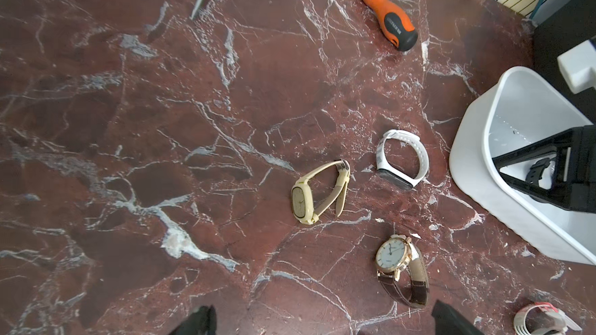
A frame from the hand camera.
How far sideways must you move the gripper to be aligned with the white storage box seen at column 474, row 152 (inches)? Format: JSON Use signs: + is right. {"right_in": 6.7}
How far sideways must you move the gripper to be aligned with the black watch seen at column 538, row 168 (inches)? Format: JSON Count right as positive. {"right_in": 11.6}
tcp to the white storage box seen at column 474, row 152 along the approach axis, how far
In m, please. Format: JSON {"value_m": 0.181}
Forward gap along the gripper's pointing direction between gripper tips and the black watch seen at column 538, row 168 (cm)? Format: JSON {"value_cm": 22.5}
